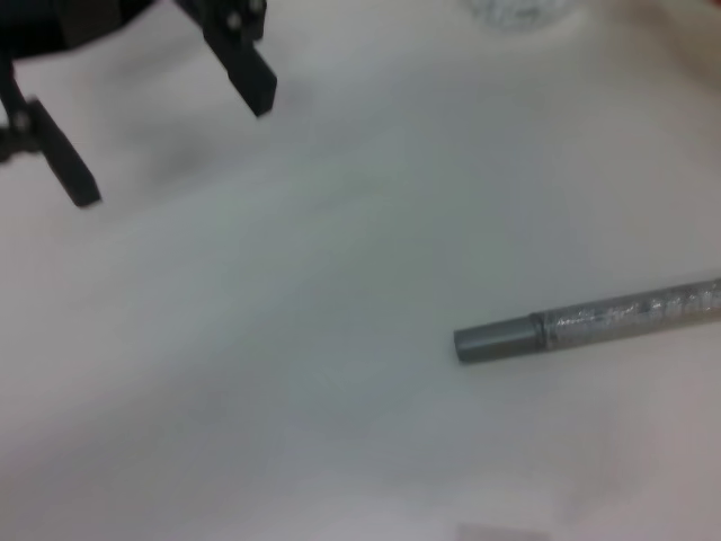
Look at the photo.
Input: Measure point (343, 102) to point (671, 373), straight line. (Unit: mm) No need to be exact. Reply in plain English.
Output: ~184mm
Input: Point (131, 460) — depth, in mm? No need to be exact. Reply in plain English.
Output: I'd estimate 264mm.
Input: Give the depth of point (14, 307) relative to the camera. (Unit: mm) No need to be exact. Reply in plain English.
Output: It's 300mm away.
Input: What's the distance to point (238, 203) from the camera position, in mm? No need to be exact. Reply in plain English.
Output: Estimated at 306mm.
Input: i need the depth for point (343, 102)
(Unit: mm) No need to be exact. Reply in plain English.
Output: Estimated at 321mm.
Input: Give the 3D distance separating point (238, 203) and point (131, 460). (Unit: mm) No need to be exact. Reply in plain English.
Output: About 116mm, straight-line.
